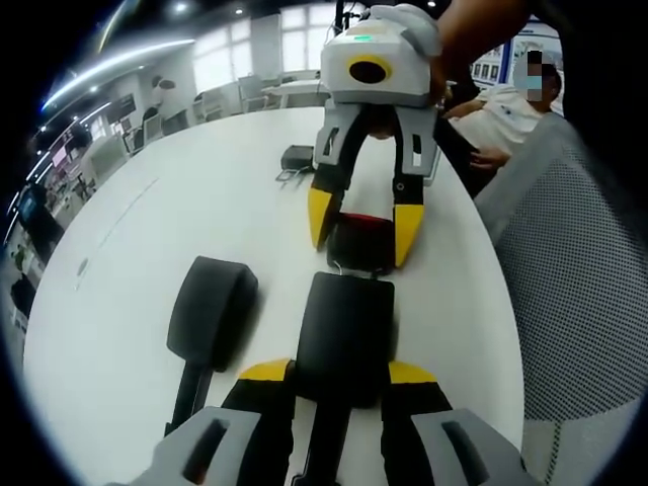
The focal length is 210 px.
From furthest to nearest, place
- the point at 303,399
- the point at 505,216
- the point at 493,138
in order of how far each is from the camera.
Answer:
the point at 493,138 → the point at 505,216 → the point at 303,399

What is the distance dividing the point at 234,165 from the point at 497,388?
0.422 metres

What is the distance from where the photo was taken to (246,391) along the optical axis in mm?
74

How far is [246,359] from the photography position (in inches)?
4.73

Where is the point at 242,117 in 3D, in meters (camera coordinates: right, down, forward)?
(-0.316, -0.492, 0.573)

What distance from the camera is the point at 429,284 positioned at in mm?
156

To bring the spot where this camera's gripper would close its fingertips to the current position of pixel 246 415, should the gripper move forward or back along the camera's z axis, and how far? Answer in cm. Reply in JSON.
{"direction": "back", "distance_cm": 5.8}

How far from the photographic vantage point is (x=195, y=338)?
0.340ft

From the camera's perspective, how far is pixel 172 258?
0.175m

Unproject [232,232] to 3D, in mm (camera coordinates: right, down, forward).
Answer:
(-101, -28, 196)

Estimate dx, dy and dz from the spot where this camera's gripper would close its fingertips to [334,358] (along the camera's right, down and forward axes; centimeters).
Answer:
(-0.3, -1.0, -1.9)

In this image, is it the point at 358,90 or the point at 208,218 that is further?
the point at 208,218

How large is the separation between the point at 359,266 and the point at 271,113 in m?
0.668

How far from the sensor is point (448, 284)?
0.155 m

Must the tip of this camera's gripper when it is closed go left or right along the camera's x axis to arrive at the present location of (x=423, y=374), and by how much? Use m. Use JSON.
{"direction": "right", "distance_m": 0.040}

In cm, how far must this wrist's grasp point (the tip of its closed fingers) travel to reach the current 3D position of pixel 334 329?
2.3

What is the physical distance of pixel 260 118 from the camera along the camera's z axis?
0.522m

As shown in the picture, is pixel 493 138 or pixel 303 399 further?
pixel 493 138

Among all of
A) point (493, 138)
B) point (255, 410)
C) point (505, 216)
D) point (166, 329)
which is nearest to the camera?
point (255, 410)

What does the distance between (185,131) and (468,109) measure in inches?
50.14

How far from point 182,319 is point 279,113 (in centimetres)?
66.9

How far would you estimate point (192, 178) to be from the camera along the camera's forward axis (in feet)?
0.942

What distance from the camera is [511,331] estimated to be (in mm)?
123

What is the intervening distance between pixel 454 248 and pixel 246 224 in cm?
20.5

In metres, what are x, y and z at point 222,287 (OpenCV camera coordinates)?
(-0.071, 0.017, 0.122)

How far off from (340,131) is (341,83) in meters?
0.041
